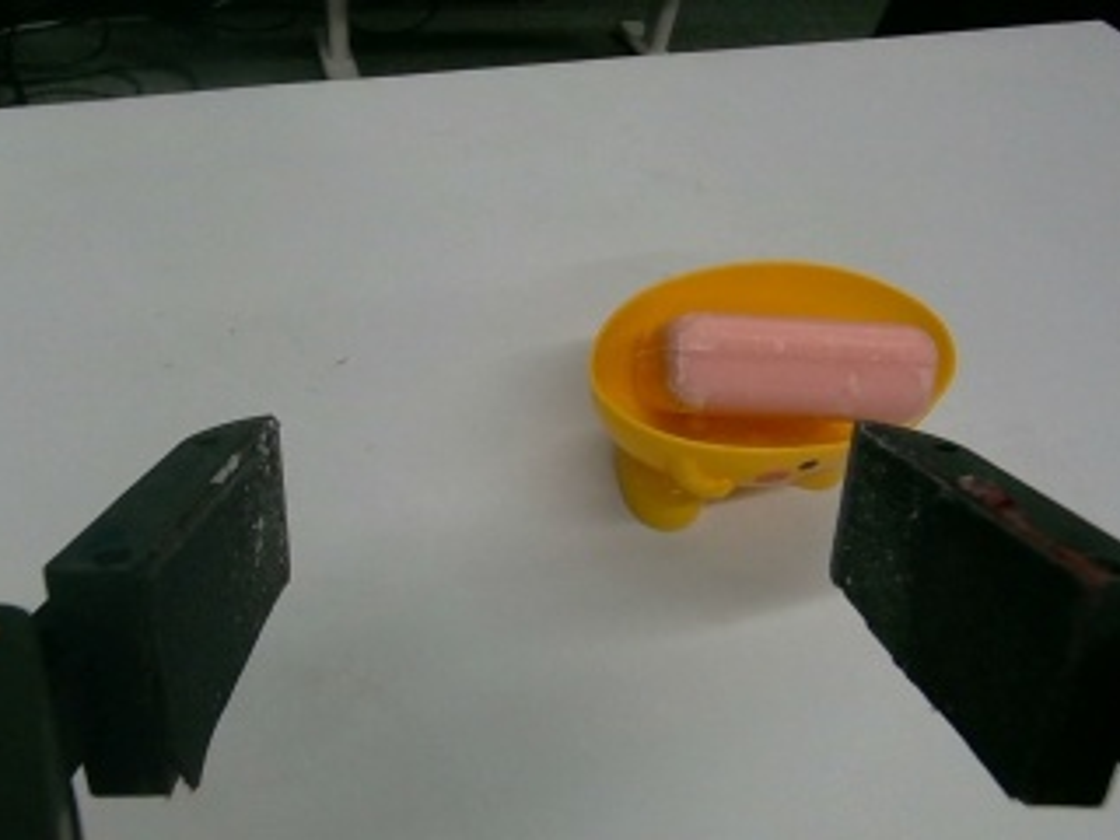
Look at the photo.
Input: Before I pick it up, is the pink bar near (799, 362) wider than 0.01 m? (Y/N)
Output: Y
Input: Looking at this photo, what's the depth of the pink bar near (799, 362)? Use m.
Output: It's 0.209 m away.
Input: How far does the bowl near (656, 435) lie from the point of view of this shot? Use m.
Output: I'd say 0.211 m.
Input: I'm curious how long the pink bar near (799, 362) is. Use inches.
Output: around 3.0 in
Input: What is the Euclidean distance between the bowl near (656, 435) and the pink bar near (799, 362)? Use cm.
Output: Approximately 4.4 cm.
